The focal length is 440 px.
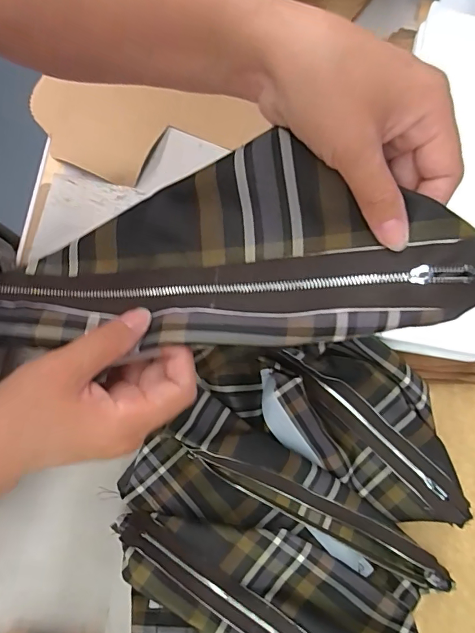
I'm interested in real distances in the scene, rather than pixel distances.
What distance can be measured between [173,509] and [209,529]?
43mm

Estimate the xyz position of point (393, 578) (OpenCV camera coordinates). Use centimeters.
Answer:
(15.8, 26.6, 42.2)

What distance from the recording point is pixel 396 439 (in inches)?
17.81

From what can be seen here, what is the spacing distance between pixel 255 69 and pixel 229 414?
1.025 ft

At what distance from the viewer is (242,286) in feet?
0.840

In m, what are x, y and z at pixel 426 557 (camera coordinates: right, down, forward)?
(0.187, 0.240, 0.416)

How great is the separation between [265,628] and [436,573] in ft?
0.583

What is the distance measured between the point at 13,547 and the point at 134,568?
15.4 cm

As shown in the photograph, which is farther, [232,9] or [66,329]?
[66,329]

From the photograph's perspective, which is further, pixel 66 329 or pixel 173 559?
pixel 173 559

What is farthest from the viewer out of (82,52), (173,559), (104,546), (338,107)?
(104,546)

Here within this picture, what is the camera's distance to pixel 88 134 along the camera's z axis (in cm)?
59.9

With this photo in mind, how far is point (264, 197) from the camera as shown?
26.1 centimetres

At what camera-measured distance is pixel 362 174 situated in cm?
22.2

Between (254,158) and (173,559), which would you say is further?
(173,559)

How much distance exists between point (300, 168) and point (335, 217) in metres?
0.032

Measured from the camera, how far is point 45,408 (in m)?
0.211

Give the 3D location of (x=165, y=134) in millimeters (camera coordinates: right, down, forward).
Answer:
(-95, -235, 600)

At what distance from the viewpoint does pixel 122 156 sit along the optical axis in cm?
61.1

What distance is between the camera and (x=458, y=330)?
0.440 m

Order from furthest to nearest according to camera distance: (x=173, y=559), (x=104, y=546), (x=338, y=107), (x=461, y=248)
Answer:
(x=104, y=546) → (x=173, y=559) → (x=461, y=248) → (x=338, y=107)

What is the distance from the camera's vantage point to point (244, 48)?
0.221m

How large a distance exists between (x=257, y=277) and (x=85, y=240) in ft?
0.388
